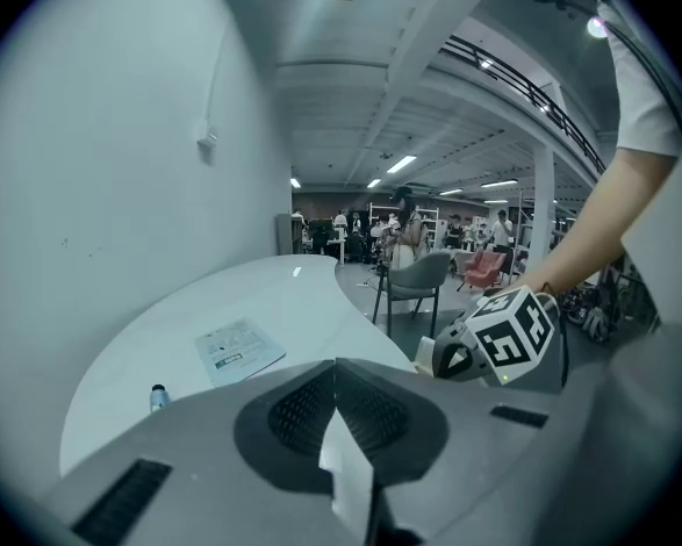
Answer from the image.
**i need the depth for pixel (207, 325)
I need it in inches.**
11.7 in

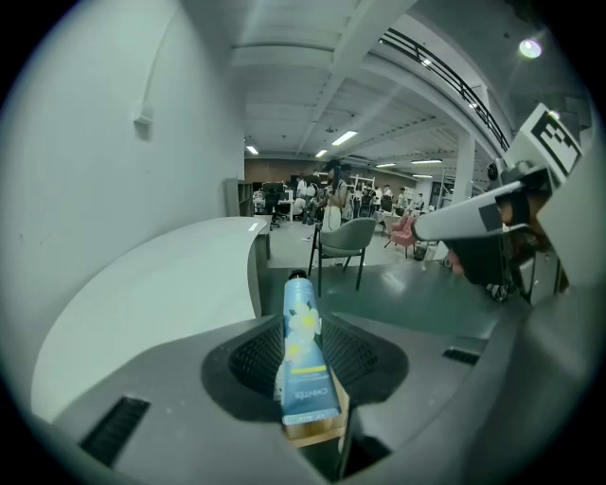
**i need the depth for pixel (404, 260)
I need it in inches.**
101.3 in

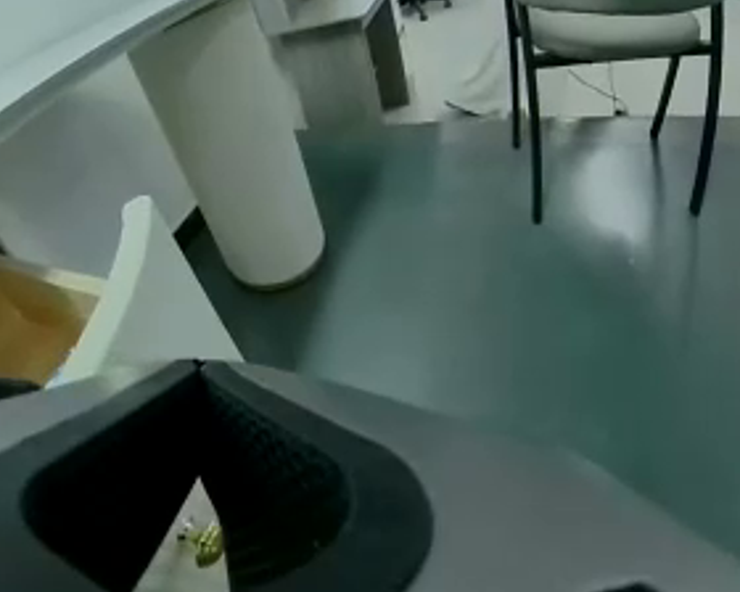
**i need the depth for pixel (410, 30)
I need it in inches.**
115.0 in

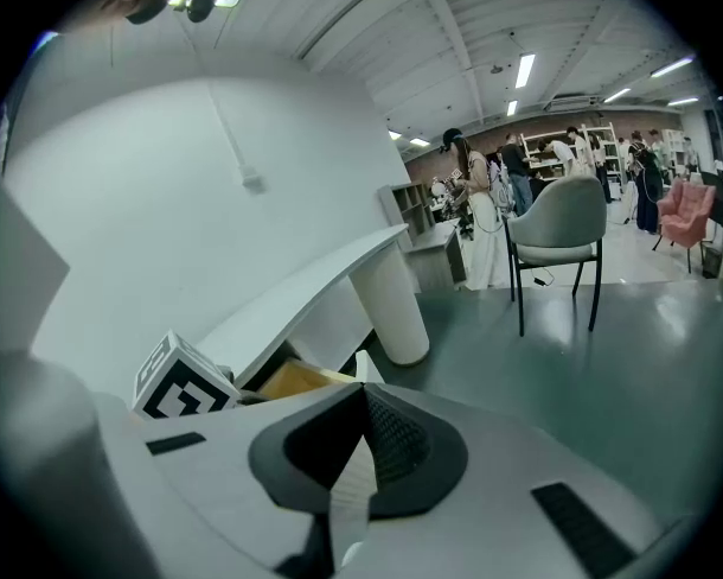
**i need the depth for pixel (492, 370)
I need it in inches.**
29.0 in

